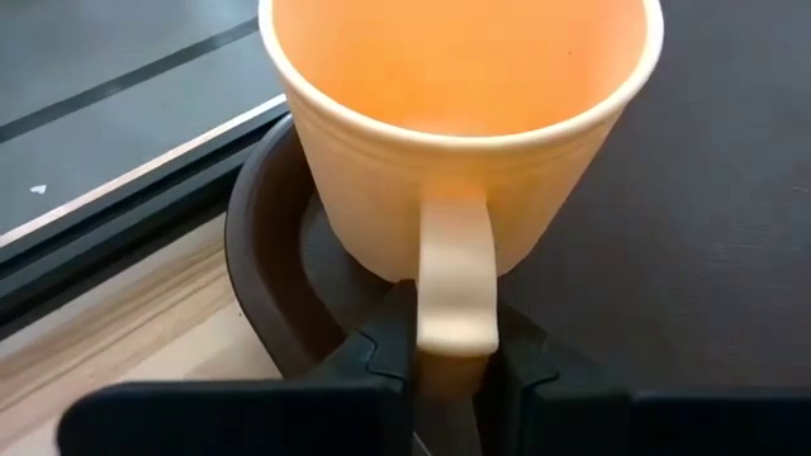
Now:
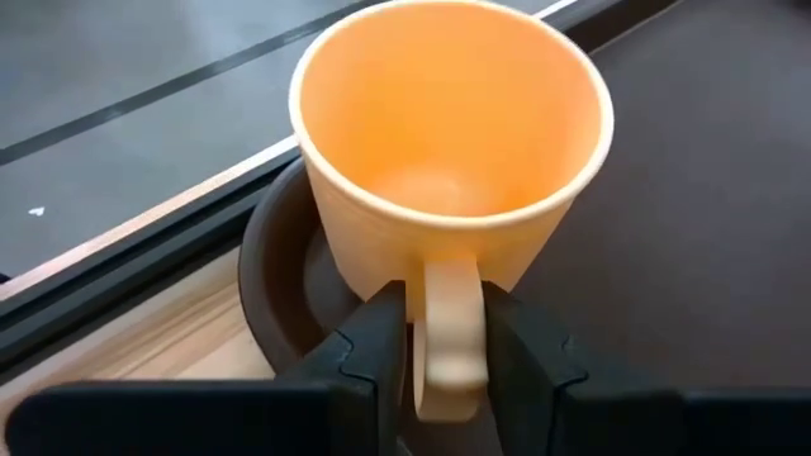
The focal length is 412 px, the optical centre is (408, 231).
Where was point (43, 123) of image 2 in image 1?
[42, 98]
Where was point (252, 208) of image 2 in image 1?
[243, 166]
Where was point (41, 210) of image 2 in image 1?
[43, 188]
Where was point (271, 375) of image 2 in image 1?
[264, 350]
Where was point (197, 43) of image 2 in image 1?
[196, 18]
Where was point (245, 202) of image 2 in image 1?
[232, 160]
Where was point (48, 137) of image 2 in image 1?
[48, 113]
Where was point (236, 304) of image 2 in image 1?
[225, 272]
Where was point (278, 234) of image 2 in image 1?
[271, 195]
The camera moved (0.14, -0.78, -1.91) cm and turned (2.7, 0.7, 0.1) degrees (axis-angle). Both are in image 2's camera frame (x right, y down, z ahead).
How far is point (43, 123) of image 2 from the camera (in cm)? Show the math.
Same point in image 1: (42, 98)
Lens distortion: small
Without the rotation = (42, 98) rotated by (-2.7, -0.7, -0.1) degrees = (38, 118)
Shift in x = 38 - 43 = -5 px, too small to triangulate
Depth: about 129.2 cm
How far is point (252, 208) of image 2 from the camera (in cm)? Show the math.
Same point in image 1: (243, 166)
Lens distortion: small
Without the rotation = (243, 166) rotated by (-2.7, -0.7, -0.1) degrees = (238, 186)
Shift in y = 186 - 208 = -22 px
Pixels from centre = 186 - 231 = -45 px
Depth = (focal length * move down - pixels from centre * move ahead) / shift = (412 * (-0.78) - (-45) * (-1.91)) / (-22) = (-321.36 - 85.95) / (-22) = -407.31 / (-22) = 18.5 cm
